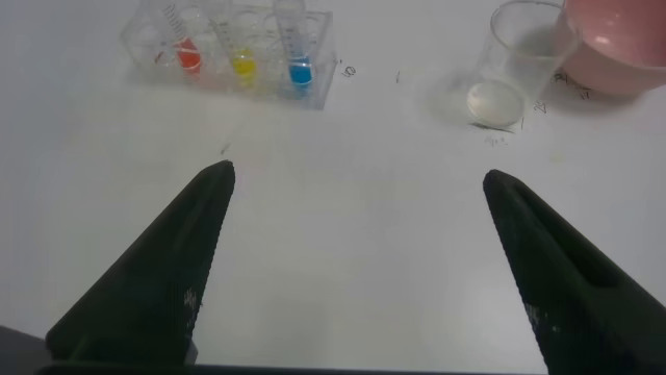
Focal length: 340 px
1. How far does the camera sit from the rack at column 231, row 47?
0.376 m
2. The spot at column 589, row 76 is how far from the camera?
0.361 m
3. what is distance between the spot at column 589, row 76 and the rack at column 231, row 47
0.393 m
4. What's the depth of the spot at column 55, row 280 in this frame?
0.345 m
5. what is distance between the spot at column 55, row 280 and the spot at column 531, row 120
0.544 m
6. What is the true 3D distance from the spot at column 259, row 65 to the spot at column 390, row 58?
0.170 m
7. The spot at column 127, row 100 from the spot at column 44, row 161, distance?
0.123 m
8. For this image, determine the depth of the spot at column 531, row 120.
0.386 m
